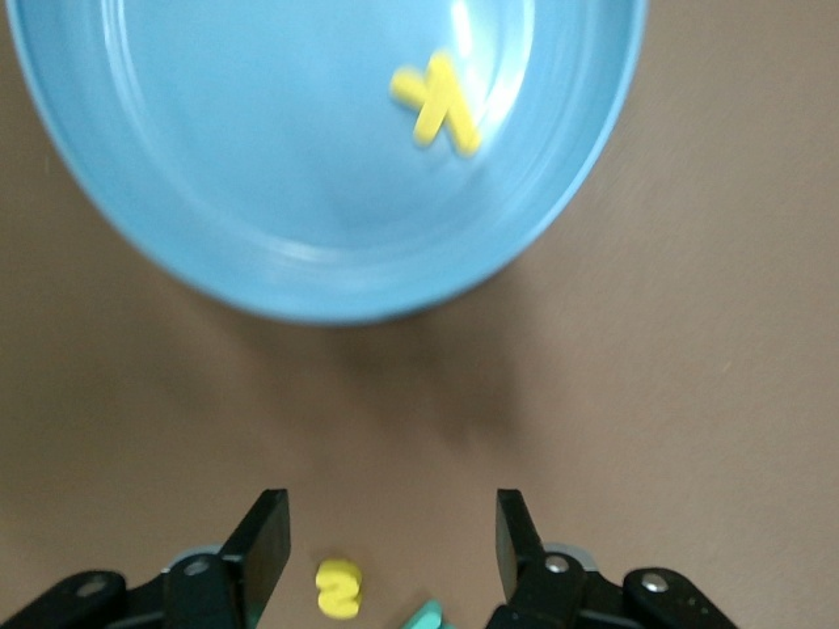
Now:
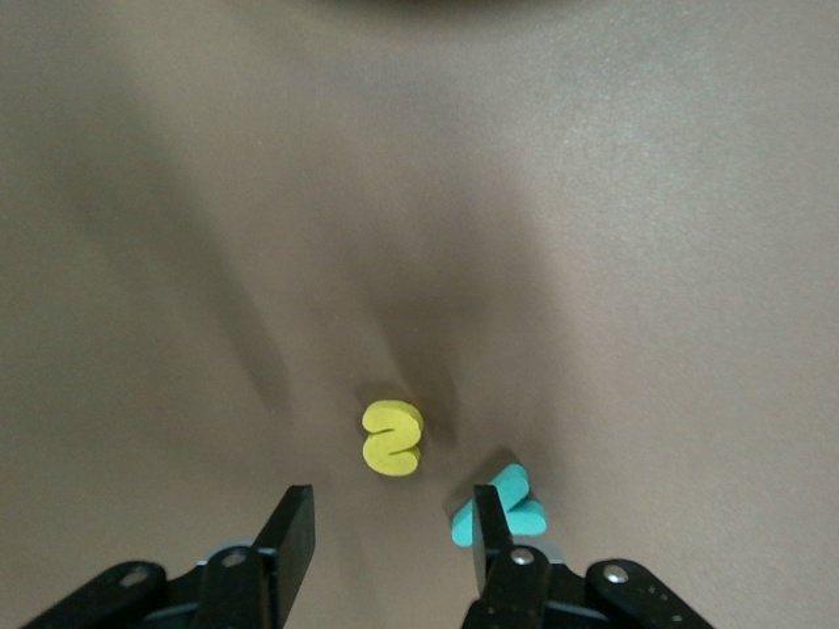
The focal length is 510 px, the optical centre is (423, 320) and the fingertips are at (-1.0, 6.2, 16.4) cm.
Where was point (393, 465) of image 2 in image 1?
[341, 610]
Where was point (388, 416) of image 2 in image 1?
[335, 575]
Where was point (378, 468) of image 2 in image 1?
[330, 612]
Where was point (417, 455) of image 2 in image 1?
[358, 603]
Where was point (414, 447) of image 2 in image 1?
[355, 597]
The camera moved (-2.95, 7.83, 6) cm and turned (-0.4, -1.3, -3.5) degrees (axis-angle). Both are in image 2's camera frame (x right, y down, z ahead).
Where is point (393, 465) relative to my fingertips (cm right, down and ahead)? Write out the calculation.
Same point in image 1: (341, 610)
Lens distortion: small
With the camera's turn undone = (341, 610) rotated by (0.4, 1.3, 3.5) degrees = (336, 599)
Parallax in y = 599 − 465 = 134 px
Pixels from centre = 599 − 320 = 279 px
Depth = (focal length × move down − pixels from centre × move ahead) / parallax = (510 × 7.83 − 279 × 6) / 134 = (3993.3 − 1674) / 134 = 2319.3 / 134 = 17.3 cm
Right of the camera = (x − centre x) × depth / focal length = (393 − 423) × 17.3 / 510 = -1.0 cm
Down from the camera = (y − centre y) × depth / focal length = (465 − 320) × 17.3 / 510 = 4.9 cm
Offset = (right, down, depth) − fingertips = (-1.0, 4.9, 17.3) − (-1.0, 6.2, 16.4) = (0.0, -1.3, 0.9) cm
Is that point where the fingertips would close? maybe
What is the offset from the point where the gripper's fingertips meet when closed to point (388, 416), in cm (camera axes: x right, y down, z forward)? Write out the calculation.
Same point in image 1: (335, 575)
Lens distortion: small
With the camera's turn undone = (335, 575) rotated by (0.4, 1.3, 3.5) degrees = (332, 564)
Parallax in y = 564 − 416 = 148 px
Pixels from centre = 564 − 320 = 244 px
Depth = (focal length × move down − pixels from centre × move ahead) / parallax = (510 × 7.83 − 244 × 6) / 148 = (3993.3 − 1464) / 148 = 2529.3 / 148 = 17.1 cm
Right of the camera = (x − centre x) × depth / focal length = (388 − 423) × 17.1 / 510 = -1.2 cm
Down from the camera = (y − centre y) × depth / focal length = (416 − 320) × 17.1 / 510 = 3.2 cm
Offset = (right, down, depth) − fingertips = (-1.2, 3.2, 17.1) − (-1.0, 6.2, 16.4) = (-0.2, -3.0, 0.7) cm
Is that point where the fingertips would close? no
